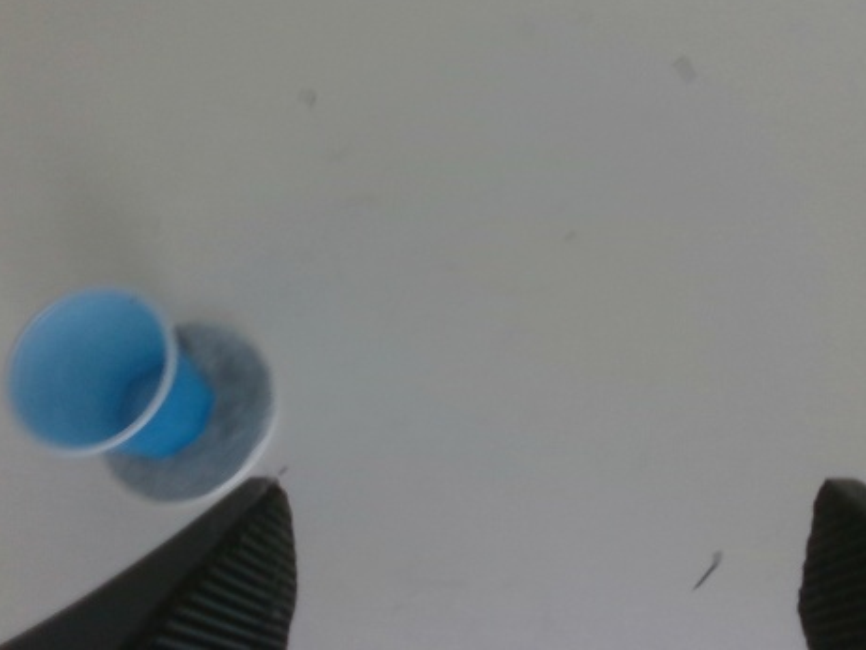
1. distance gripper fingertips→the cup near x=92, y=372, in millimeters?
354 mm
